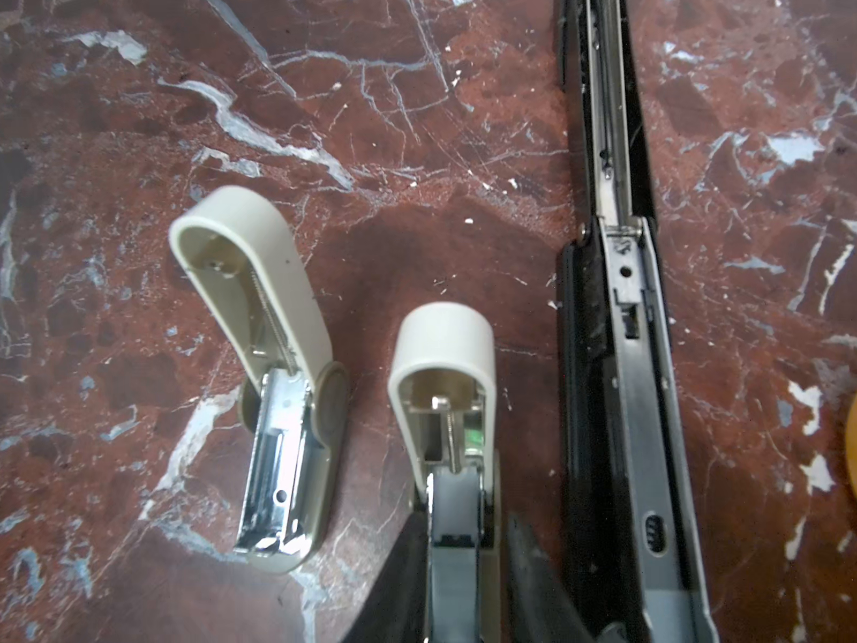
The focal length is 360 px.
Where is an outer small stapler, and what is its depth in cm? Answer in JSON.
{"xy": [230, 239], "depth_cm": 8.1}
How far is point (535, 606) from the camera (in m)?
0.064
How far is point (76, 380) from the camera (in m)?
0.149
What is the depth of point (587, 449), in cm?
12.1
